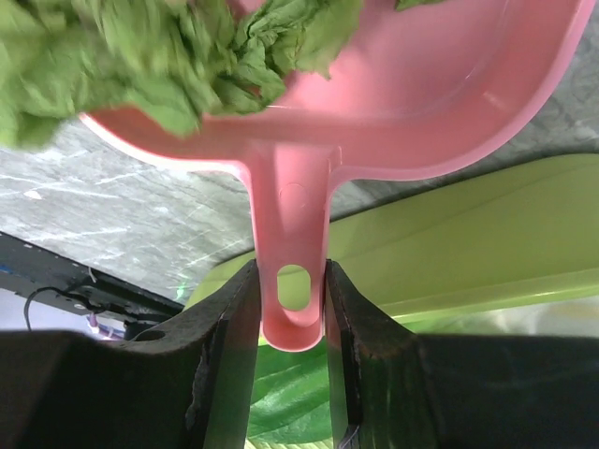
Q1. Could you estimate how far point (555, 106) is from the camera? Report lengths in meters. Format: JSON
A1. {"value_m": 0.155}

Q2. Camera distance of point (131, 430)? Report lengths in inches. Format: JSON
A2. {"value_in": 1.8}

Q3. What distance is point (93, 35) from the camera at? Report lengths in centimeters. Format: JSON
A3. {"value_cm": 8.7}

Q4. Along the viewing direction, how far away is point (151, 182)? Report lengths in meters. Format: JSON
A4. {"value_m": 0.214}

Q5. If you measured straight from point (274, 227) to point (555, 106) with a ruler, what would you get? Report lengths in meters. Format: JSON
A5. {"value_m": 0.131}

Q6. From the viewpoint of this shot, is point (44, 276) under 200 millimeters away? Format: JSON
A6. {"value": false}

